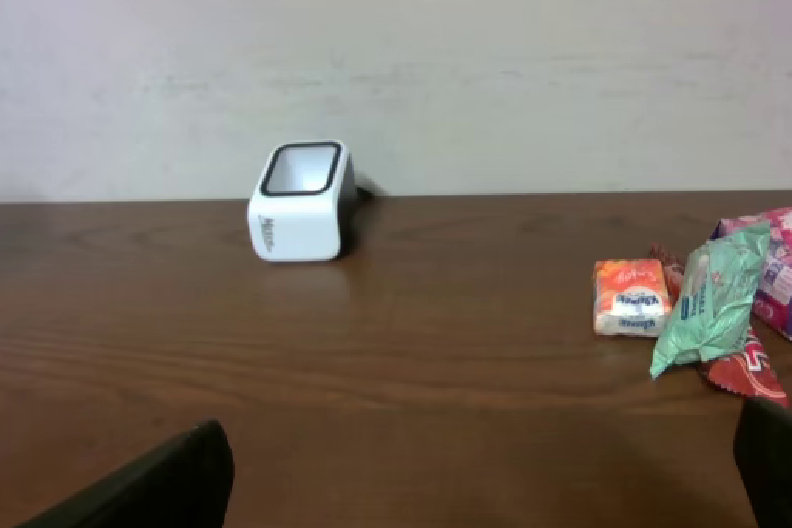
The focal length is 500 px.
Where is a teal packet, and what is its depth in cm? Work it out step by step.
Pixel: (701, 335)
Edge pixels: (680, 292), (750, 309)
Size in pixels = sqrt((750 - 680)^2 + (309 - 292)^2) = 72 px
True size ≈ 4.6 cm
Depth = focal length * true size / size in pixels = 500 * 4.6 / 72 = 31.9 cm
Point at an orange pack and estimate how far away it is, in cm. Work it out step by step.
Pixel: (633, 306)
Edge pixels: (595, 299), (669, 297)
Size in pixels = sqrt((669 - 595)^2 + (299 - 297)^2) = 74 px
True size ≈ 5.3 cm
Depth = focal length * true size / size in pixels = 500 * 5.3 / 74 = 35.8 cm
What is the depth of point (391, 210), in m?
0.59
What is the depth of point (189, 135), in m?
0.60
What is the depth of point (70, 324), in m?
0.42
